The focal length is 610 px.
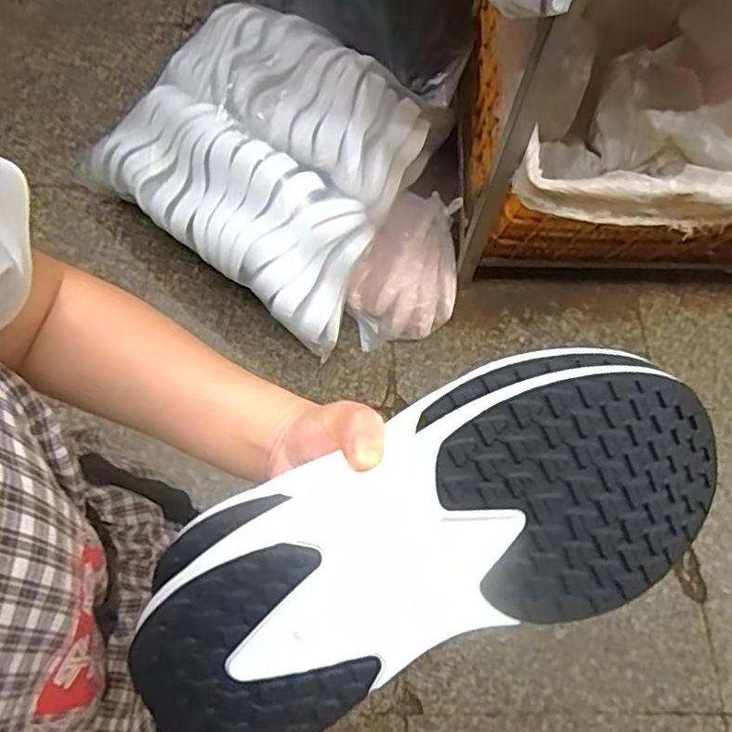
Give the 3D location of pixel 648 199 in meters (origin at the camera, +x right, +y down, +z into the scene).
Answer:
(0.486, -0.288, 1.069)

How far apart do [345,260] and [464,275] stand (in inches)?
14.43

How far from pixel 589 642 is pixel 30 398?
126.5 centimetres

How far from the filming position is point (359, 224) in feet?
4.15

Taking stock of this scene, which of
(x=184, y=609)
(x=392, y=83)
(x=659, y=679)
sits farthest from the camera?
(x=392, y=83)

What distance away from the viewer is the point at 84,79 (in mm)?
1801

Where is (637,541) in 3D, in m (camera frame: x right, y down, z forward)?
(0.120, 0.077, 0.279)

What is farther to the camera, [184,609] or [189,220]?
[189,220]

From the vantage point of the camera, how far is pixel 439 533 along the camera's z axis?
0.27 metres

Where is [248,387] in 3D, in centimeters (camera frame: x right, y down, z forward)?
(-7.2, 1.3, 37.2)

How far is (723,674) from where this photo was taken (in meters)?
1.27

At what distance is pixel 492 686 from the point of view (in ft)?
4.01

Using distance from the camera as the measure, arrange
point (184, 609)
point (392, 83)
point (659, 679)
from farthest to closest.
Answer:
point (392, 83) > point (659, 679) > point (184, 609)

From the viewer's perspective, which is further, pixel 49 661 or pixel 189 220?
pixel 189 220

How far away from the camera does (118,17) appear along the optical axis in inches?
76.64

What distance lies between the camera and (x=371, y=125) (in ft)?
4.39

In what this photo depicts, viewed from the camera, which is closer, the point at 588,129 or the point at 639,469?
the point at 639,469

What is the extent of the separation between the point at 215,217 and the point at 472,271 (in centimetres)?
62.3

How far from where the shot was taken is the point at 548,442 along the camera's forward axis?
0.871 ft

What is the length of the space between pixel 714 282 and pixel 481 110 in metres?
0.76

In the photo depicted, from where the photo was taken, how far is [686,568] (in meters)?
1.35

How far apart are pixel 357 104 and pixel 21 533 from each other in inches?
50.32

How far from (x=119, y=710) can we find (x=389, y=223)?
1.20 m
